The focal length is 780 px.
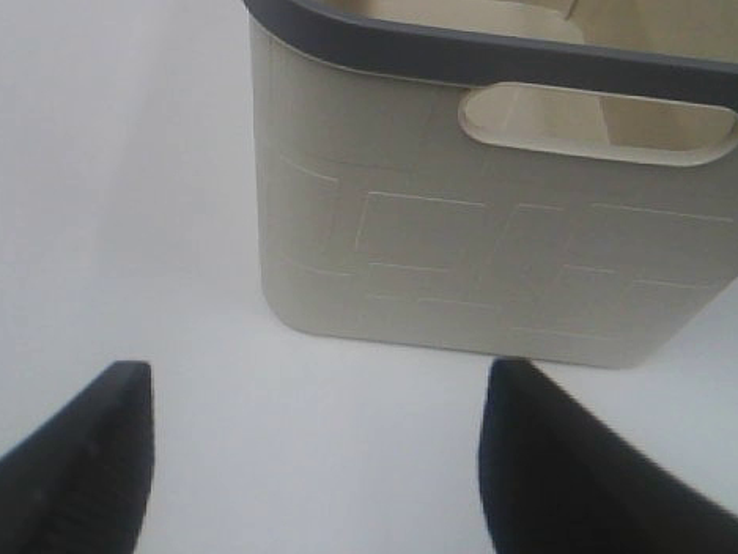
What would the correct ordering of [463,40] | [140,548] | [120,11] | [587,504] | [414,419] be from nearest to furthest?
[587,504]
[463,40]
[140,548]
[414,419]
[120,11]

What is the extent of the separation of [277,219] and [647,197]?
5.81 inches

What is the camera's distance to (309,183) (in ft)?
0.999

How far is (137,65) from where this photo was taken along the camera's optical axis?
51.2 centimetres

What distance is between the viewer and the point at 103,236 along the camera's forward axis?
429 millimetres

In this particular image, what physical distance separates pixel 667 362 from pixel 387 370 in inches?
6.16

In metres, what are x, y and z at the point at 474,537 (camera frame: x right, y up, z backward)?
(0.047, -0.117, -0.372)

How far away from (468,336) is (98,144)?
0.249 metres

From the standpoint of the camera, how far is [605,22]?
561 mm

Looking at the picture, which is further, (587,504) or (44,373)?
(44,373)

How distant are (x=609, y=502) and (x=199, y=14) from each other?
536 mm

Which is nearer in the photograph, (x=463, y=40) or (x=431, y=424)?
(x=463, y=40)

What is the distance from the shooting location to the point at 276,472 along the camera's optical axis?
37.2 cm

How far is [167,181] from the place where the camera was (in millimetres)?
459

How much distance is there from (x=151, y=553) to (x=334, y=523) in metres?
0.080

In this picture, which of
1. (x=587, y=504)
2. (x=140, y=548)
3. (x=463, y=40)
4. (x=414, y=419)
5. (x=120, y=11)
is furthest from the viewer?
(x=120, y=11)

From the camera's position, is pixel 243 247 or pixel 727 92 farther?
pixel 243 247

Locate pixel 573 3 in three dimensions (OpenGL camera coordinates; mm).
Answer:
(156, 209, -601)

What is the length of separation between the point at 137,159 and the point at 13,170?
0.231 feet

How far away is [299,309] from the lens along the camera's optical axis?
0.392m

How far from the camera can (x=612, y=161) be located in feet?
0.930

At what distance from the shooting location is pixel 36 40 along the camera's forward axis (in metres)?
0.510

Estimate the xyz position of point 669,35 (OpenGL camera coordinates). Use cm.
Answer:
(17.3, 14.0, -46.1)
